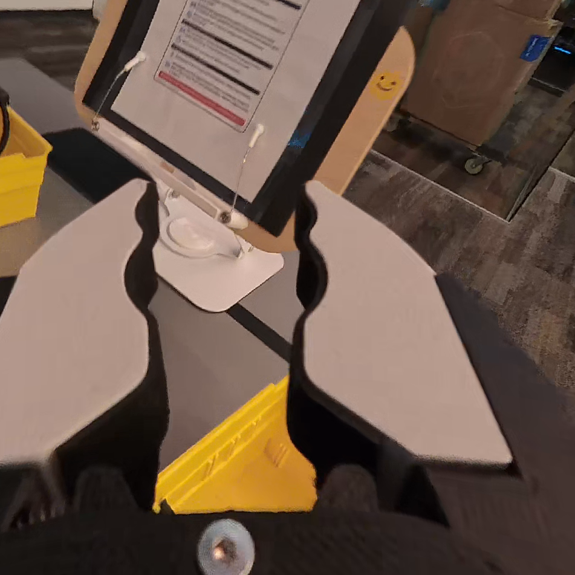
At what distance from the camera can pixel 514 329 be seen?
203.3 centimetres

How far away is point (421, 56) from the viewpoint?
303.5 cm

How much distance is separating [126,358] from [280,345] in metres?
0.481

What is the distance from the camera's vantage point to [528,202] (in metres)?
3.064

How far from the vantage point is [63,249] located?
96mm

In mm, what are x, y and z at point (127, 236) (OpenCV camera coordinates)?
(-34, -12, 100)

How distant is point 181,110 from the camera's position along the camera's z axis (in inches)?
18.42

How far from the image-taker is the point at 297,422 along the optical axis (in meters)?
0.081

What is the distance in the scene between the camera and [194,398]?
1.550ft

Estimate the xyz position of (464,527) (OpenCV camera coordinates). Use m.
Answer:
(0.019, 0.026, 0.063)

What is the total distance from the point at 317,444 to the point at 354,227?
0.156 ft

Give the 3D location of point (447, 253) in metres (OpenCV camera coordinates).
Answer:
(0.708, -0.186, 2.306)

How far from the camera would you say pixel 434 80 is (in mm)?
2861

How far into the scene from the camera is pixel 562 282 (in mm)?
2449
